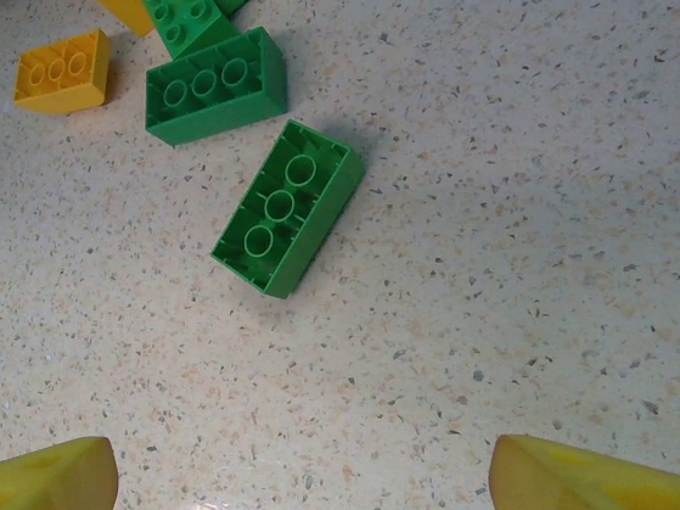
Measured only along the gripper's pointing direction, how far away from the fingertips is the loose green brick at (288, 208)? 12.1 centimetres
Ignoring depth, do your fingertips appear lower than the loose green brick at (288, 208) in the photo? yes
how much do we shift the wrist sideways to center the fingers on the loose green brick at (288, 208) left by 0.4 centimetres
